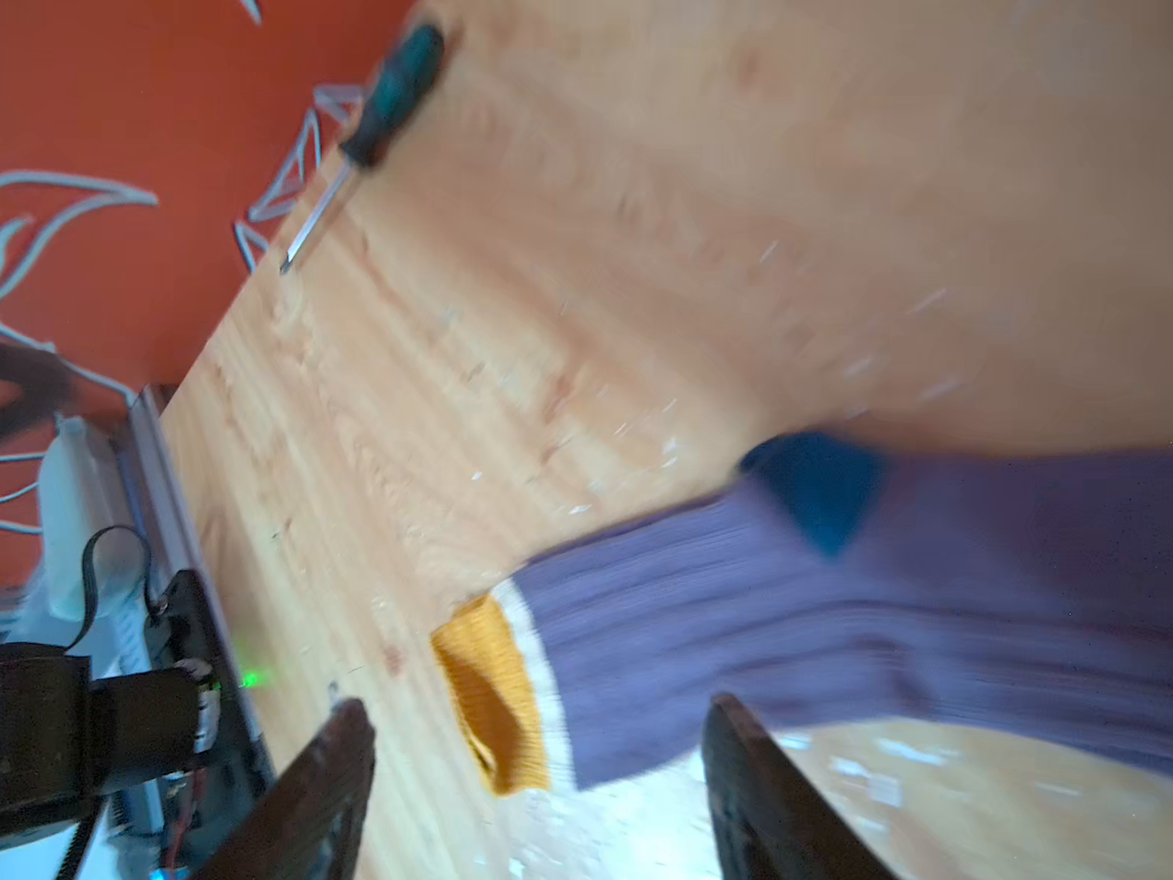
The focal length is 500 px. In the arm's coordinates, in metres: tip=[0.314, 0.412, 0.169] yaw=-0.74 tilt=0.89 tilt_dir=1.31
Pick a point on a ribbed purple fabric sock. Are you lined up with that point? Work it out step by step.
Ribbed purple fabric sock: at (1047, 596)
Going straight down, the gripper lands at: (695, 656)
Gap right in the picture ≈ 0.111 m
Gap up in the picture ≈ 0.020 m
Picture right, in the arm's axes = (cos(yaw), sin(yaw)) = (cos(-0.74), sin(-0.74)) = (0.738, -0.674)
Picture up, in the arm's axes = (-sin(yaw), cos(yaw)) = (0.674, 0.738)
Move = gap right · picture right + gap up · picture up = 0.111 · (0.738, -0.674) + 0.020 · (0.674, 0.738) = (0.095, -0.060) m
New position = tip + move = (0.314, 0.412) + (0.095, -0.060) = (0.409, 0.352) m
Distance to move = √(0.095² + (-0.060)²) = 0.112 m
Lined up (within 0.02 m)? 0.112 ≥ 0.02, so no
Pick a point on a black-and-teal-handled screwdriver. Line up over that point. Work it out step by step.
Black-and-teal-handled screwdriver: at (409, 69)
Going straight down, the gripper lands at: (695, 656)
Gap right in the picture ≈ -0.160 m
Gap up in the picture ≈ 0.358 m
Picture right, in the arm's axes = (cos(yaw), sin(yaw)) = (cos(-0.74), sin(-0.74)) = (0.738, -0.674)
Picture up, in the arm's axes = (-sin(yaw), cos(yaw)) = (0.674, 0.738)
Move = gap right · picture right + gap up · picture up = -0.160 · (0.738, -0.674) + 0.358 · (0.674, 0.738) = (0.123, 0.372) m
New position = tip + move = (0.314, 0.412) + (0.123, 0.372) = (0.437, 0.784) m
Distance to move = √(0.123² + 0.372²) = 0.392 m
Lined up already (within 0.02 m)? 0.392 ≥ 0.02, so no
